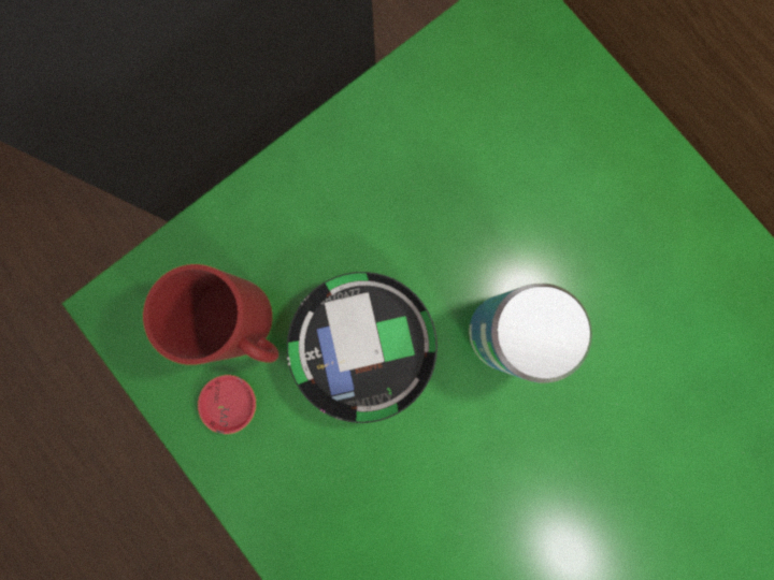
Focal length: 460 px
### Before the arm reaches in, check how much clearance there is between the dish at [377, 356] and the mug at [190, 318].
8 mm.

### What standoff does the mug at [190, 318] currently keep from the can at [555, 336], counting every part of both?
174 mm.

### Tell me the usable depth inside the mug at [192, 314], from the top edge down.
87 mm.

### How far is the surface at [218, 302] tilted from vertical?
90°.

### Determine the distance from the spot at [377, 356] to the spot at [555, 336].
169 mm.

